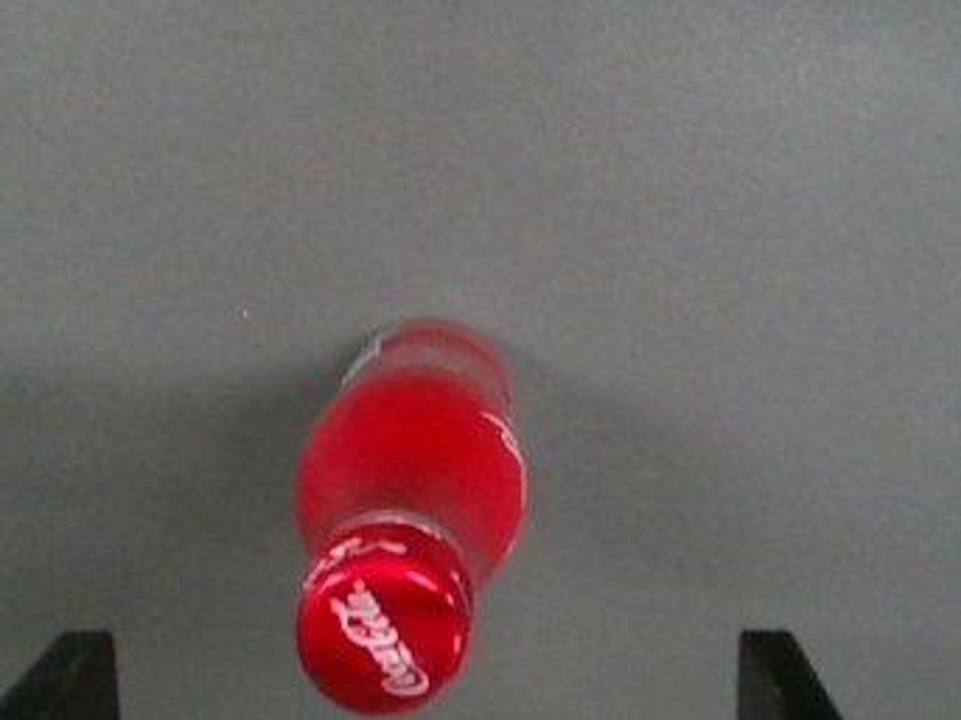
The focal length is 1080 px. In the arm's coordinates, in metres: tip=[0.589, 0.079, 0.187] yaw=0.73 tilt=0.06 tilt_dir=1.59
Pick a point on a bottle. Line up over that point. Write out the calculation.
Bottle: at (410, 474)
Where the gripper would land: (417, 628)
Offset right in the picture ~ -0.002 m
Offset up in the picture ~ 0.013 m
Picture right, in the arm's axes = (cos(yaw), sin(yaw)) = (cos(0.73), sin(0.73)) = (0.745, 0.667)
Picture up, in the arm's axes = (-sin(yaw), cos(yaw)) = (-0.667, 0.745)
Move = offset right * picture right + offset up * picture up = -0.002 * (0.745, 0.667) + 0.013 * (-0.667, 0.745) = (-0.010, 0.008) m
New position = tip + move = (0.589, 0.079) + (-0.010, 0.008) = (0.579, 0.087) m
Length of the move = sqrt((-0.010)**2 + 0.008**2) = 0.013 m
Lined up before moving (within 0.02 m)? 0.013 < 0.02, so yes
